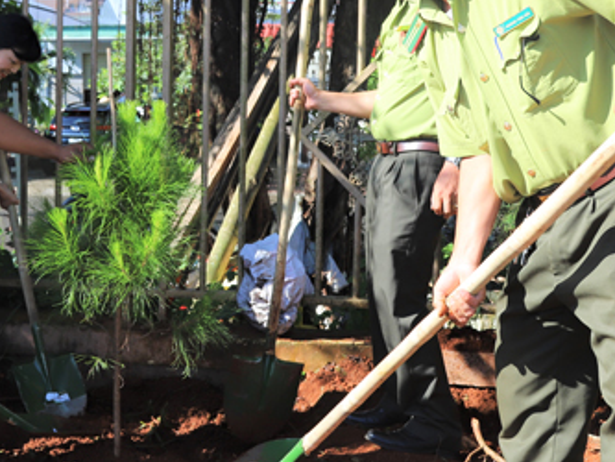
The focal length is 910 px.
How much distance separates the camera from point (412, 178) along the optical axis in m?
3.48

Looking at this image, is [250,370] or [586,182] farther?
[250,370]

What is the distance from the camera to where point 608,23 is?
2.39 m

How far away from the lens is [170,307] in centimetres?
426

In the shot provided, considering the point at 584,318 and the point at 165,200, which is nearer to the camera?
the point at 584,318

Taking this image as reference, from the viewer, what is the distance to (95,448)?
368cm

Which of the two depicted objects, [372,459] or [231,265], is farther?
[231,265]

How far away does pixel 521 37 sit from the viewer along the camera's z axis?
92.4 inches

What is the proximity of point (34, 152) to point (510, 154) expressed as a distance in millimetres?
2004

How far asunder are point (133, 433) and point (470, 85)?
218cm

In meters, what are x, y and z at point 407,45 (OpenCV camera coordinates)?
(0.36, -0.68, 3.35)

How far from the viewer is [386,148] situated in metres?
3.60

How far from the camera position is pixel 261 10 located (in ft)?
23.7

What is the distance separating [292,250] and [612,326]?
223 centimetres

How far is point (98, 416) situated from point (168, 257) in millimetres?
1078

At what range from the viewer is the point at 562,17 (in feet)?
7.63

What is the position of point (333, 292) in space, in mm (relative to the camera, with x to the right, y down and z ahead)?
(118, 306, 4715)

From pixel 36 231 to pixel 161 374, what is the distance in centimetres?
120

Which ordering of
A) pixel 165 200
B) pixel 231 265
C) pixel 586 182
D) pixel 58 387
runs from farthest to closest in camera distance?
pixel 231 265, pixel 58 387, pixel 165 200, pixel 586 182

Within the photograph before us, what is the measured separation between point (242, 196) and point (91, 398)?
3.86 feet

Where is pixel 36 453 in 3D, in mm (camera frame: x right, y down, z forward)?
(-1093, 895, 3644)

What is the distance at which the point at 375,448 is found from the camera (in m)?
3.68

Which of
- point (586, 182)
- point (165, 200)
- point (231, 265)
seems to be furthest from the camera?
point (231, 265)
